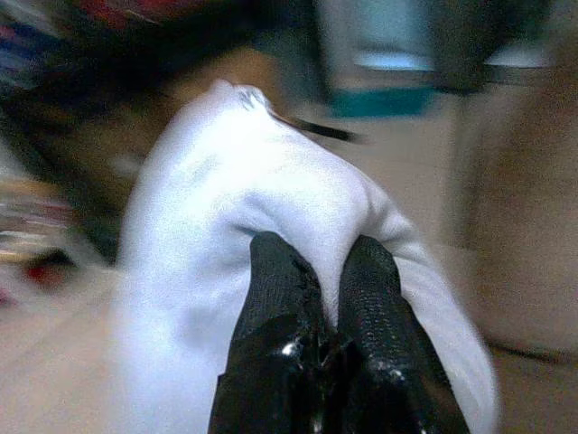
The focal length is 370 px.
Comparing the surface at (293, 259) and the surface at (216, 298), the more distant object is the surface at (216, 298).
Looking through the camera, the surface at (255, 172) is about 0.111 m away.
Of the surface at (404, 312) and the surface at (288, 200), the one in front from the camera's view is the surface at (404, 312).
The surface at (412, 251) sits 0.108 m from the camera.
